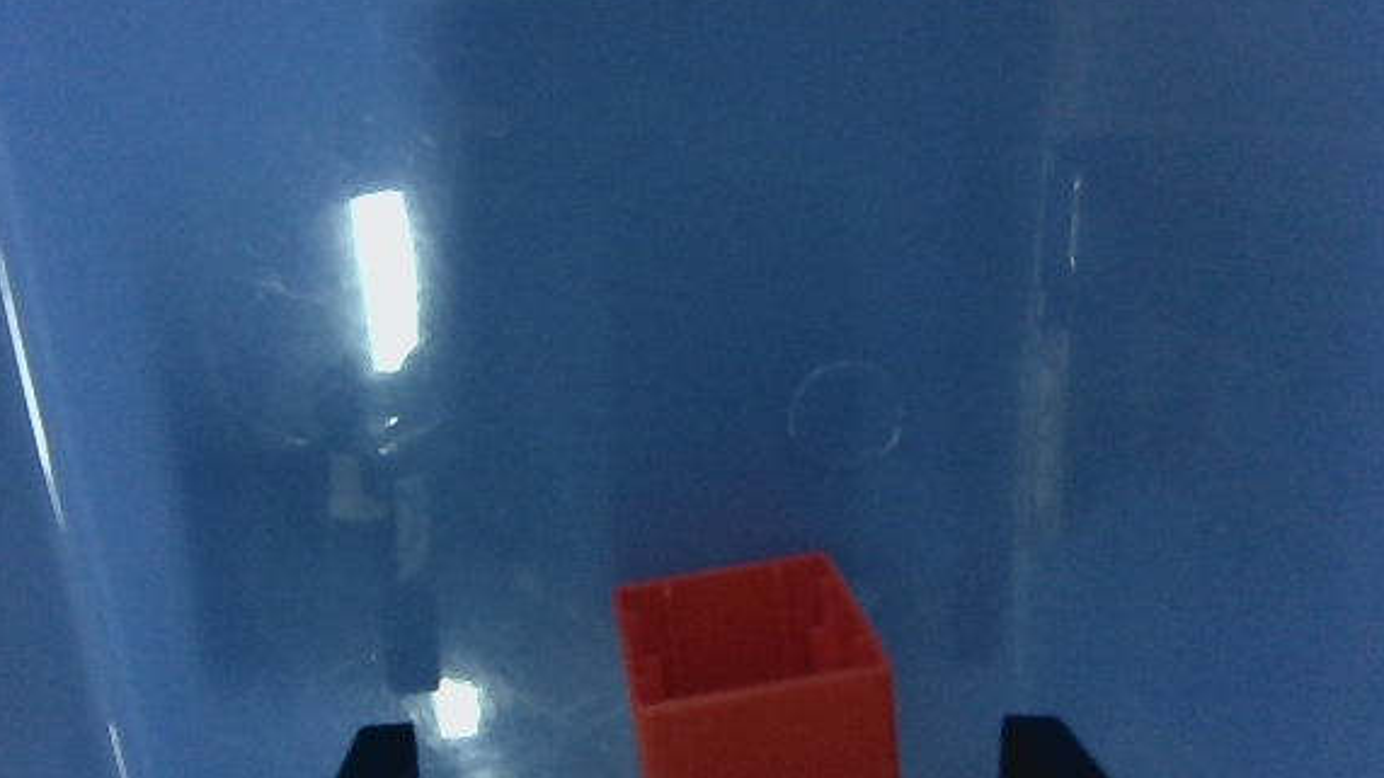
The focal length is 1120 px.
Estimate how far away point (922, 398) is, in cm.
15.7
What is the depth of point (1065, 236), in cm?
15.3
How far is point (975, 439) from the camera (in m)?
0.160
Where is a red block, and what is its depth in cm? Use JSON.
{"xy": [764, 730], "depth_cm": 13.1}
